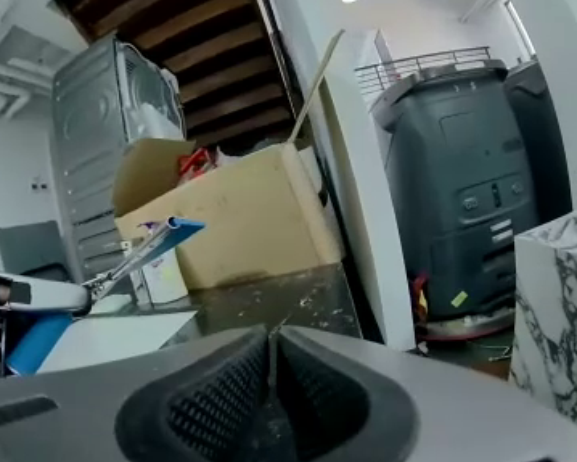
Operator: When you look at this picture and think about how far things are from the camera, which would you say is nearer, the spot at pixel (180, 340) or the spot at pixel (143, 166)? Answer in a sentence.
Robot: Of the spot at pixel (180, 340) and the spot at pixel (143, 166), the camera is closer to the spot at pixel (180, 340).
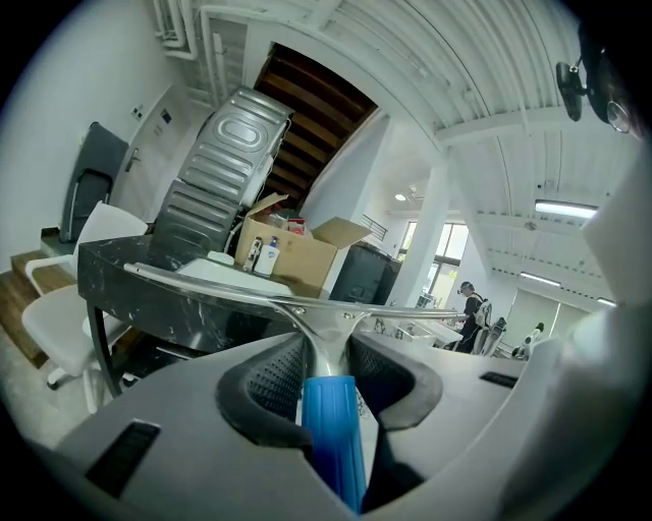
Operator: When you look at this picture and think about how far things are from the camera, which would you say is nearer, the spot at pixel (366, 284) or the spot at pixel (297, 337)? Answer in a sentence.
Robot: Of the spot at pixel (366, 284) and the spot at pixel (297, 337), the camera is closer to the spot at pixel (297, 337).
